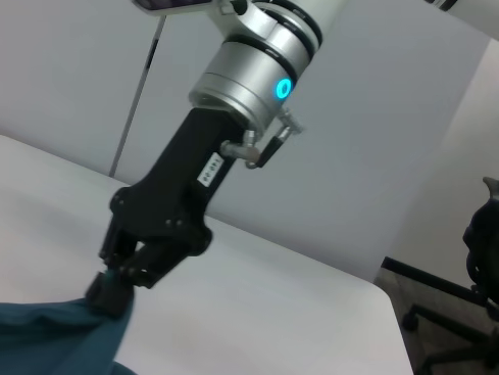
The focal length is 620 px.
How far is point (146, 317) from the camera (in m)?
0.577
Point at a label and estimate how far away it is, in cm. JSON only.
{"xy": [205, 178], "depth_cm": 43.5}
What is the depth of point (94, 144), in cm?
87.3
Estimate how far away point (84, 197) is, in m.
0.778
